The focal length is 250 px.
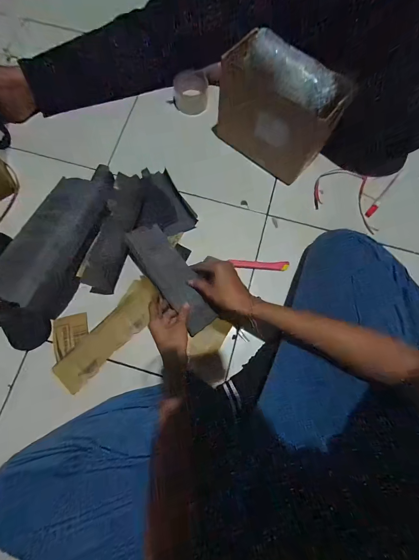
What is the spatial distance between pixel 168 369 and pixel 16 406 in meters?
0.327

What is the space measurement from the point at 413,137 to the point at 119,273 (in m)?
0.711

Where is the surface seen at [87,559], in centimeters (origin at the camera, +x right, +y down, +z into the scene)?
(-17.6, 40.5, 36.5)

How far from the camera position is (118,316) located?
1.720ft

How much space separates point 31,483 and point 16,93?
79.0 cm

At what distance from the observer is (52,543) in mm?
357

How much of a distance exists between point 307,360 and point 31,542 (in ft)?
1.534

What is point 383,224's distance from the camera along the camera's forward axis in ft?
2.729

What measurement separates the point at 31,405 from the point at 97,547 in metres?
0.259

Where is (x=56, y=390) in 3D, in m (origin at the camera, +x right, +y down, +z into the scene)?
(-0.298, 0.215, 0.490)

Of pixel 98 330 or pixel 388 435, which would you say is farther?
pixel 98 330

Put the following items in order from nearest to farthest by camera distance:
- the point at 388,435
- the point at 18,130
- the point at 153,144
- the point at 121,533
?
the point at 388,435 → the point at 121,533 → the point at 18,130 → the point at 153,144

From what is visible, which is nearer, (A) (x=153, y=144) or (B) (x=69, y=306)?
(B) (x=69, y=306)

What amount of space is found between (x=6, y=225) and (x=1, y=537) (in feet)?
1.838

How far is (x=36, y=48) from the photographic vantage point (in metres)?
0.719

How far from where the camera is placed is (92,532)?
1.256 feet

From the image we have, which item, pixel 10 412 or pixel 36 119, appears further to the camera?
pixel 36 119

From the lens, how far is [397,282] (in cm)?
42.5

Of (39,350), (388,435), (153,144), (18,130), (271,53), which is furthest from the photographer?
(153,144)

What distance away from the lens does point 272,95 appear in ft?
1.583

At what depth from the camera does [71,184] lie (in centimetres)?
49.1

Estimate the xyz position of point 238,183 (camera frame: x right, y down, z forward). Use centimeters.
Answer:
(9.4, -30.8, 80.4)

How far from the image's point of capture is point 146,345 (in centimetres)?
51.4
